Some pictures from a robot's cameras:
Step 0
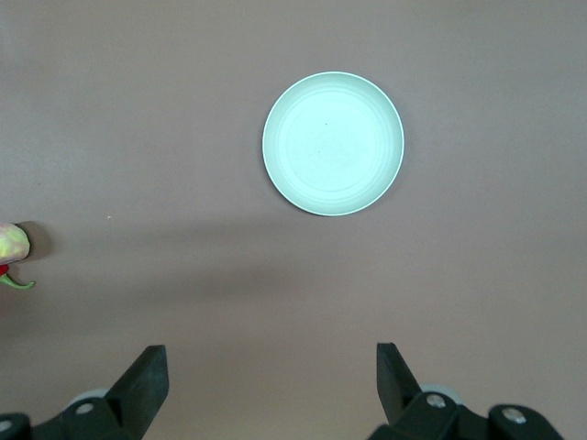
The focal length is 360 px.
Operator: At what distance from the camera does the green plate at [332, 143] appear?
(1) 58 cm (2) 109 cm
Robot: 1
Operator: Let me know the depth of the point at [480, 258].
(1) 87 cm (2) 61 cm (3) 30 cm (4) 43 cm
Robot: 2
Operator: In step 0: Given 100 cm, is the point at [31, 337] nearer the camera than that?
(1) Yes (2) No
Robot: 1
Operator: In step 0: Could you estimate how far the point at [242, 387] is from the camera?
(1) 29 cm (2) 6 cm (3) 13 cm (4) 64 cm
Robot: 4
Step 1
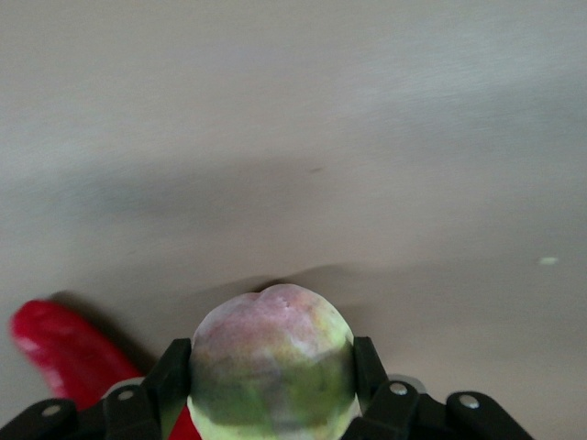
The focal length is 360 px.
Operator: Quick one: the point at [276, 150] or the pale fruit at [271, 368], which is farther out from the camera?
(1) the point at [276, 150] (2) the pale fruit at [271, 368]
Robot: 1
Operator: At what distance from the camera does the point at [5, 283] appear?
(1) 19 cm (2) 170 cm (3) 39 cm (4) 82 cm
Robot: 1
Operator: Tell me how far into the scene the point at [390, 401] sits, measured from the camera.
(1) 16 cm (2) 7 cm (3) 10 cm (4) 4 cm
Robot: 3
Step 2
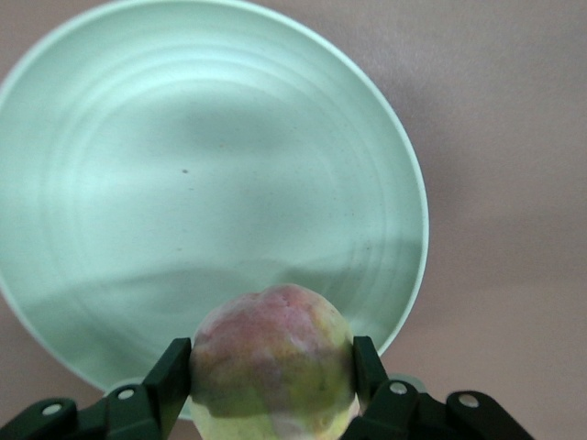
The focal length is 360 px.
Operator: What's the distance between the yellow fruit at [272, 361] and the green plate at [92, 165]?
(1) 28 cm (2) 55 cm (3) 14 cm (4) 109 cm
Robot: 3
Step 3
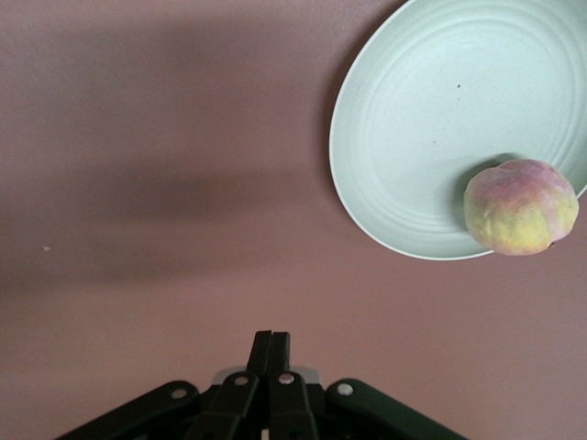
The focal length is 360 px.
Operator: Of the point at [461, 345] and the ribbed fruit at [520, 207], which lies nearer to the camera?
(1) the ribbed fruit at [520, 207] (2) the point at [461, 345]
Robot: 1
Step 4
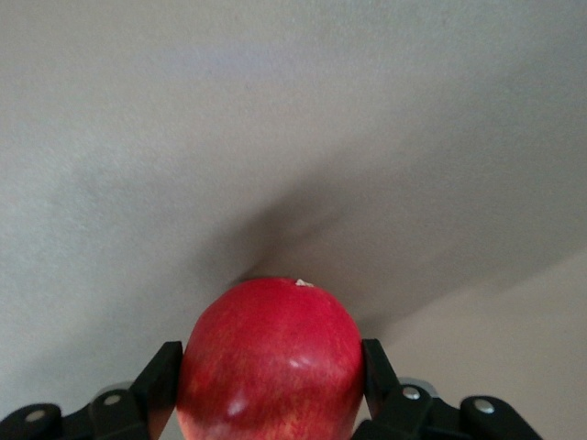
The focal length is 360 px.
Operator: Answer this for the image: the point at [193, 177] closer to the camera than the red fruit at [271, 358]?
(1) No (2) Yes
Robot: 1
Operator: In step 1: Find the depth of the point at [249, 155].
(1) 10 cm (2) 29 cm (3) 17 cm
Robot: 3
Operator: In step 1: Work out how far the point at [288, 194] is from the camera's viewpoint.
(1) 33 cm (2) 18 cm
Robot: 2
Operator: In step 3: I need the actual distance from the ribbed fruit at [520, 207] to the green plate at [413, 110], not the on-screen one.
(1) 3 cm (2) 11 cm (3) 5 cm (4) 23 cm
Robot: 2
